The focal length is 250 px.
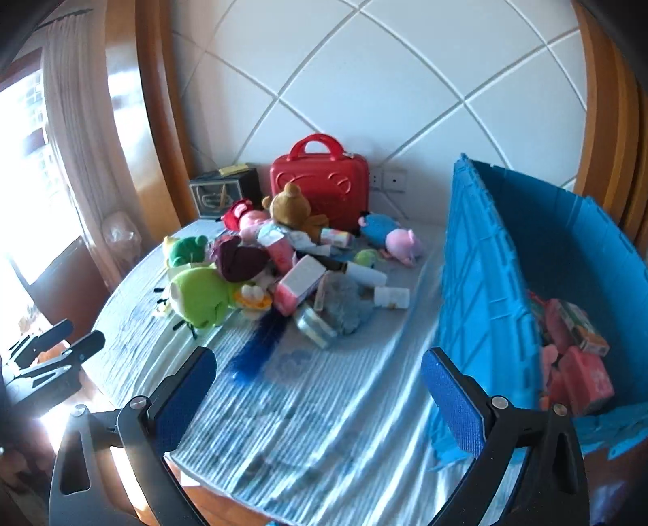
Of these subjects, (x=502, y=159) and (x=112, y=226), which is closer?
(x=502, y=159)

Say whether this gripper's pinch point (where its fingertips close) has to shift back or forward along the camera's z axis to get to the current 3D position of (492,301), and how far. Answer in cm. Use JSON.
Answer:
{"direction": "forward", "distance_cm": 2.9}

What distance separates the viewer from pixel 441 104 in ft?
1.705

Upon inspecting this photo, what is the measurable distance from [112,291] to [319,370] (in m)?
1.505

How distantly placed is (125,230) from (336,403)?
60.36 inches

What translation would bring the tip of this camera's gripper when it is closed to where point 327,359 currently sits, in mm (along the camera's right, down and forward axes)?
(13, 119, 312)

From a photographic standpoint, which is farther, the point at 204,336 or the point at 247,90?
the point at 247,90

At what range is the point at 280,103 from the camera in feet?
2.216

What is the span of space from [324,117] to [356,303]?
592 millimetres

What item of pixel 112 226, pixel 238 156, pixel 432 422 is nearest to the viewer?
pixel 432 422

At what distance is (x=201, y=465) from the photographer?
28.5cm

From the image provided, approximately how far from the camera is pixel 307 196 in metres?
0.680

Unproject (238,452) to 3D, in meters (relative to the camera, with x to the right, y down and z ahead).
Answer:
(-0.130, 0.285, 0.309)

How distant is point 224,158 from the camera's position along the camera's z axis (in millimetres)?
881

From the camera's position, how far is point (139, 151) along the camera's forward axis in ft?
2.603

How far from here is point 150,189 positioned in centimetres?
92.7

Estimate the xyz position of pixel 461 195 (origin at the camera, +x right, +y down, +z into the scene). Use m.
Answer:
(0.234, -0.132, 0.350)

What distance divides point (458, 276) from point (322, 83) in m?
0.680

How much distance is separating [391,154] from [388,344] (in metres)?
0.563

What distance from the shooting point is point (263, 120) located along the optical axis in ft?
2.399

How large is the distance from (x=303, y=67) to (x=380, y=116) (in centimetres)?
29.0

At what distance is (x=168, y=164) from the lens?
843 millimetres

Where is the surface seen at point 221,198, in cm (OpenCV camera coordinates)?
(-35.2, -27.5, 81.5)

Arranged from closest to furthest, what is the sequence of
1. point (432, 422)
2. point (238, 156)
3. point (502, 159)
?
point (432, 422) < point (502, 159) < point (238, 156)

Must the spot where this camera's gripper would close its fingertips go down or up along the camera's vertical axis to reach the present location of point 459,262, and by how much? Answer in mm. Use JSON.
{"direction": "up", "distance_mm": 55}

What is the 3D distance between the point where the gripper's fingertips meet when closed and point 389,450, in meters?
0.303

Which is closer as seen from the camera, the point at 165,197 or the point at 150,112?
the point at 150,112
